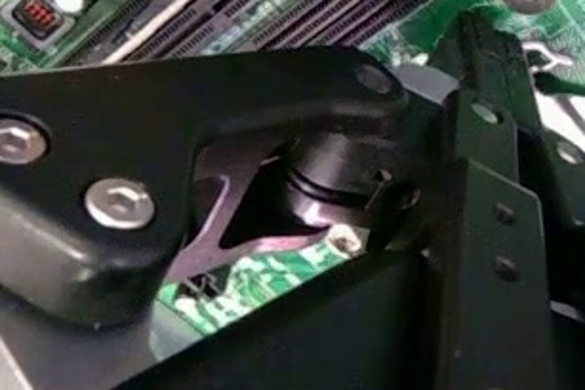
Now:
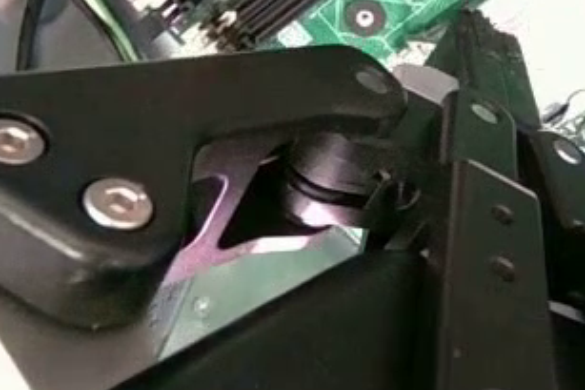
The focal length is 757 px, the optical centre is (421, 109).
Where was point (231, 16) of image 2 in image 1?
hidden
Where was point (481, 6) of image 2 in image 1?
hidden
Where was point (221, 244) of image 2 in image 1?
on the gripper
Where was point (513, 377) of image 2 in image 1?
on the gripper
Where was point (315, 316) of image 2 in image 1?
on the gripper
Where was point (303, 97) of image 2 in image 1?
on the gripper
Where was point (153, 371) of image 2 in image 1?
on the gripper
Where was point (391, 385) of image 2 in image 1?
on the gripper
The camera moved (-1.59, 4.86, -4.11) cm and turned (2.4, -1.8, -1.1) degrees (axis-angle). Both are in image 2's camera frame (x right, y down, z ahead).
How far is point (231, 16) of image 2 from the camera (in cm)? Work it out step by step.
Same point in image 1: hidden, so can't triangulate
Depth by eye ~ 21.5 cm
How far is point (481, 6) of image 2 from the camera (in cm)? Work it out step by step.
Same point in image 1: hidden, so can't triangulate
Depth by eye ~ 21.1 cm
